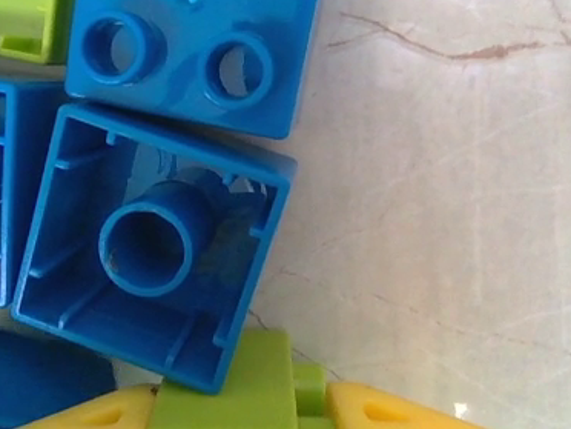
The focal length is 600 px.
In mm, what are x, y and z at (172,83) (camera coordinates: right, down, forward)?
(-15, -17, 77)

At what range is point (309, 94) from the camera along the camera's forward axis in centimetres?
9.6

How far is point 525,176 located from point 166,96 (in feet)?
0.186

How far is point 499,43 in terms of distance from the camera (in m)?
0.092

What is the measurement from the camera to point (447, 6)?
3.60 inches

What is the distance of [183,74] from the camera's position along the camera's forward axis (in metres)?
0.076

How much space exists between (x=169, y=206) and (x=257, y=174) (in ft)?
0.044

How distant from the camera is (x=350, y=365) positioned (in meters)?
0.106

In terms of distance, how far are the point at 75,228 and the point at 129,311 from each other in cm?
1.5

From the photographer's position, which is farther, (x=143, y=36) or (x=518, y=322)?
(x=518, y=322)

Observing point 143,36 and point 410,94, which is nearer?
point 143,36

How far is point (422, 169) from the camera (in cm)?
9.7

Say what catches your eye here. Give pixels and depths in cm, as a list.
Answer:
- blue legos (152, 248): 8.9 cm

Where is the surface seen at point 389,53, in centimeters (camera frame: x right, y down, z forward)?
(1.6, -2.5, 9.4)

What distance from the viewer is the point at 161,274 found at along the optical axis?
8.5 cm

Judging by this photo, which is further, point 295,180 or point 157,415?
point 295,180

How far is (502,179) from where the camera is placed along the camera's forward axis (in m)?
0.097
